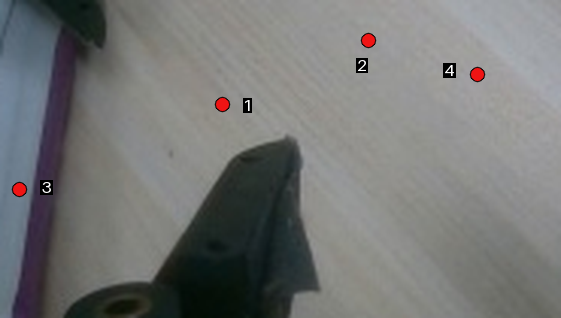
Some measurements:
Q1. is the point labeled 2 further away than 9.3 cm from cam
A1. yes

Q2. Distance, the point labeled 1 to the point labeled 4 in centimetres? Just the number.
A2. 6.2

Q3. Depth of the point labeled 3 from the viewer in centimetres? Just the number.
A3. 15.4

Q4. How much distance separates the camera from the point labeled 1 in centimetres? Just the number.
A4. 16.5

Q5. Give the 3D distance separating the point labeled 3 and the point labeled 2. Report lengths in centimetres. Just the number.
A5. 8.5

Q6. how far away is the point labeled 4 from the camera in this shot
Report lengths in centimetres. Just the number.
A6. 14.8

